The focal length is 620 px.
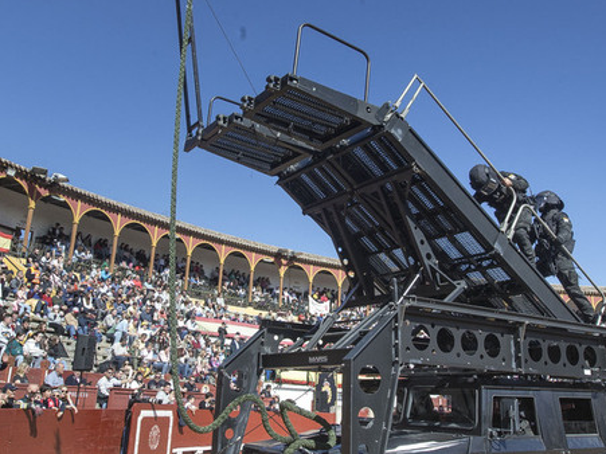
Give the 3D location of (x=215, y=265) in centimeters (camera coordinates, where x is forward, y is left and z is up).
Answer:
(4136, 577, -249)

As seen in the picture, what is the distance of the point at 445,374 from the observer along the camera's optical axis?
6.54 metres

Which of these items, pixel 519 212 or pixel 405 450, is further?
pixel 519 212

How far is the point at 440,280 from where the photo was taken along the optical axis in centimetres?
666

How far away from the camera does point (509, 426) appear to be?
233 inches

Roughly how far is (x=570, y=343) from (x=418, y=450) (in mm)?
2340

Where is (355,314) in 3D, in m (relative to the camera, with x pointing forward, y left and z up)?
(7.17, -0.61, -1.01)

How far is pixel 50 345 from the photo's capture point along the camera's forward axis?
17.1 metres

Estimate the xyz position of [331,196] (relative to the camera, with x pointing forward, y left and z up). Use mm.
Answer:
(6857, -321, 346)

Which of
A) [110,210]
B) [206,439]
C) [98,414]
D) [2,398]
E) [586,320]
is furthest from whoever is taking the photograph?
[110,210]

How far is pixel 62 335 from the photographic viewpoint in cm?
1853

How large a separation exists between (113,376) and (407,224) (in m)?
11.7

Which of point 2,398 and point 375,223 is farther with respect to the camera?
point 2,398

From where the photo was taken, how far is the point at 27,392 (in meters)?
10.1

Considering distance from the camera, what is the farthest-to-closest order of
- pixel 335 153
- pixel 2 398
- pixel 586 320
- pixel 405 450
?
pixel 2 398 → pixel 586 320 → pixel 335 153 → pixel 405 450

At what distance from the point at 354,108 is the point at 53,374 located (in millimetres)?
10182

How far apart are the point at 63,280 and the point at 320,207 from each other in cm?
1943

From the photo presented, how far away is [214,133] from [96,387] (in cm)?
1042

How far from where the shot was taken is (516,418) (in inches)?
235

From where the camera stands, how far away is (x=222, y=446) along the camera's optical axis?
19.9ft

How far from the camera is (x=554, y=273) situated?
7.21m

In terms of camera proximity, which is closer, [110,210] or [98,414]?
[98,414]

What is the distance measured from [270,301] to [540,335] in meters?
32.7
